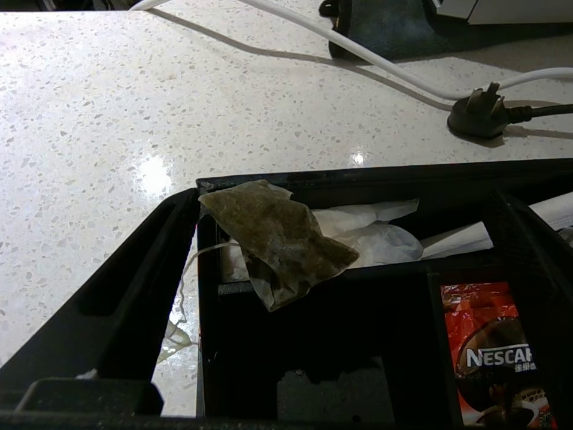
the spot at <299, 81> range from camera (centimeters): 28.7
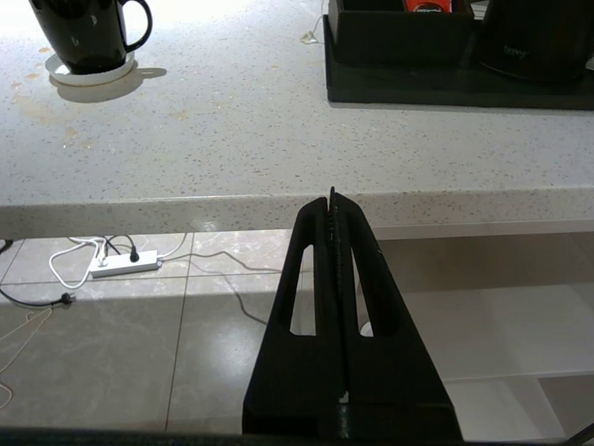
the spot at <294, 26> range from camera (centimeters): 53.8
